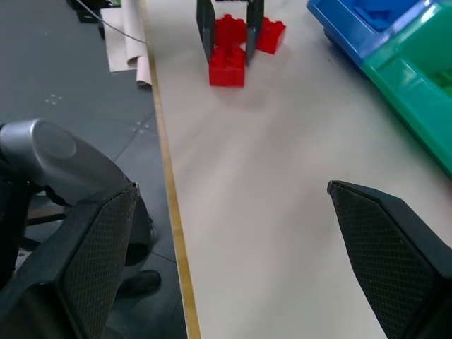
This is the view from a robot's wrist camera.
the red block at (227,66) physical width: 3.2 centimeters
